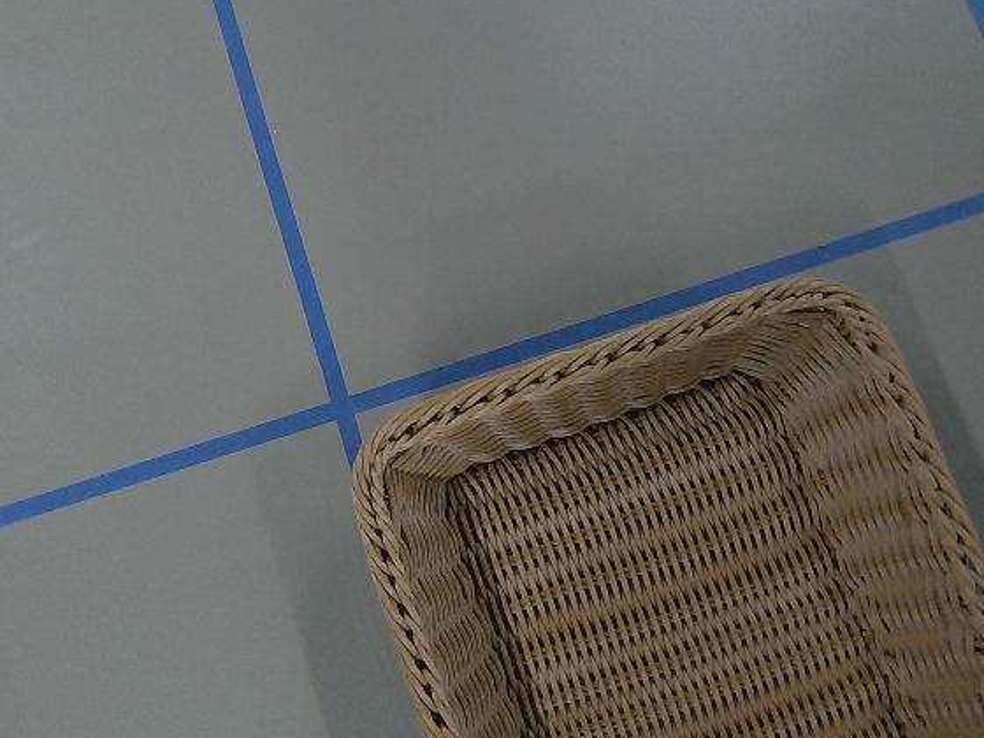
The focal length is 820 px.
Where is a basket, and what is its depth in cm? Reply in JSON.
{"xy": [686, 526], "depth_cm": 40.1}
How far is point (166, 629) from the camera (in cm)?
41.8
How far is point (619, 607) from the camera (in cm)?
39.6
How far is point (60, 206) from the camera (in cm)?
46.0
